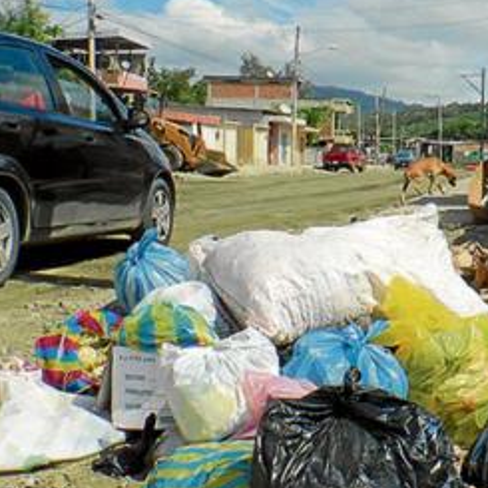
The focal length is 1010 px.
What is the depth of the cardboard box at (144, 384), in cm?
395.1
